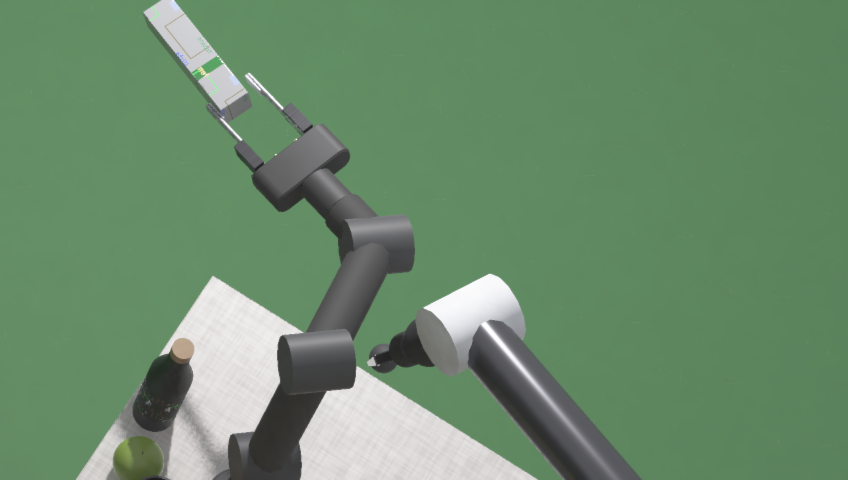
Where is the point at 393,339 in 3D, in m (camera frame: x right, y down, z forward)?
(-0.040, 0.130, 4.704)

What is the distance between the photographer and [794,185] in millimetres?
6389

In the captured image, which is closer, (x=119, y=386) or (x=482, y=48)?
(x=119, y=386)

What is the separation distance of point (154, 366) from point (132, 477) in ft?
0.521

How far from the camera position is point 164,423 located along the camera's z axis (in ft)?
16.130

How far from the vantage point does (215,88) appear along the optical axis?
4.750 metres

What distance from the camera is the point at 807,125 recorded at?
6.446m

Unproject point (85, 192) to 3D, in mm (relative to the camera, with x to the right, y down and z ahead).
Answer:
(-568, -80, 6059)

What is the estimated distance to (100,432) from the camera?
5892 millimetres

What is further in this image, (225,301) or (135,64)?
(135,64)

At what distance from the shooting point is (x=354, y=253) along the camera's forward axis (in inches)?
180.16

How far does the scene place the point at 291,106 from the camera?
4.729 m

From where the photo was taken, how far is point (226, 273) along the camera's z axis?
6060 mm

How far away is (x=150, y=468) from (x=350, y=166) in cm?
143.1

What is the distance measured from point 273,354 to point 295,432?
446 mm

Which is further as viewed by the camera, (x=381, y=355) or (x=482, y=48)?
(x=482, y=48)

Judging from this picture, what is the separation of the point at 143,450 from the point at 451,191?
1487 millimetres
